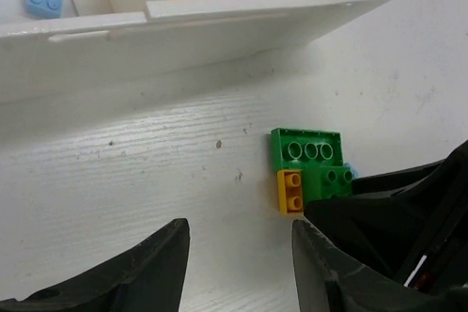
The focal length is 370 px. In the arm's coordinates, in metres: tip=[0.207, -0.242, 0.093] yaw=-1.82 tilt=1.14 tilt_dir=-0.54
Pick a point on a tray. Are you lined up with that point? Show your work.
Tray: pixel (193, 26)
Going straight down, the gripper lands at: (169, 234)
Error right in the image ~ -0.021 m (measured parallel to the ground, though from here the point appears right of the landing spot)
Error up in the image ~ 0.087 m
Image right, in the arm's axes = (cos(yaw), sin(yaw)) = (cos(-1.82), sin(-1.82)) = (-0.247, -0.969)
Image up, in the arm's axes = (-sin(yaw), cos(yaw)) = (0.969, -0.247)
Move = error right * image right + error up * image up = -0.021 * (-0.247, -0.969) + 0.087 * (0.969, -0.247) = (0.089, -0.001) m
Target = tip + move = (0.207, -0.242) + (0.089, -0.001) = (0.296, -0.243) m
Distance to move = sqrt(0.089**2 + (-0.001)**2) = 0.089 m
Lined up (within 0.02 m)? 0.089 >= 0.02, so no
